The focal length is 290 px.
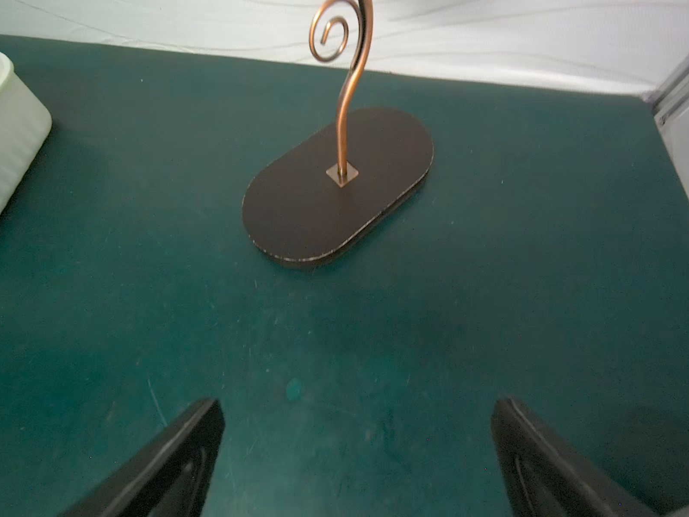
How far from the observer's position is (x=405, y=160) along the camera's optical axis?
0.320 m

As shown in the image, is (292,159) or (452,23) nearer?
(292,159)

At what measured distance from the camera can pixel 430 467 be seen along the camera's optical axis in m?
0.219

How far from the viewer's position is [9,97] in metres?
0.310

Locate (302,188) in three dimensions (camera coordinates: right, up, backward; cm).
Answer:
(-4.4, 6.9, -30.4)

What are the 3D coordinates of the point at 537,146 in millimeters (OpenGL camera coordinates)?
(241, 131, -357)

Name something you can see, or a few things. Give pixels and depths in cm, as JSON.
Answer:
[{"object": "copper hook stand", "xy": [336, 192], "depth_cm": 30.2}]

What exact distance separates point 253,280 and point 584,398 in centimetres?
30.3

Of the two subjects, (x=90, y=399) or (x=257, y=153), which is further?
(x=257, y=153)

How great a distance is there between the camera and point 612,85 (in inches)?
14.71

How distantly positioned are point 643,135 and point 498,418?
479 millimetres

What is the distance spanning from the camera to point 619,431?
22.9 cm

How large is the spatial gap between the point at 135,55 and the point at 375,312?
1.670ft

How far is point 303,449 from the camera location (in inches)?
8.84

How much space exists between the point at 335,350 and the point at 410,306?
0.078m

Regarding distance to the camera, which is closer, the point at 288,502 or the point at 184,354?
the point at 288,502

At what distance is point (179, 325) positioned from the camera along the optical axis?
0.867 ft

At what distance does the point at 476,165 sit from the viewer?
343 millimetres
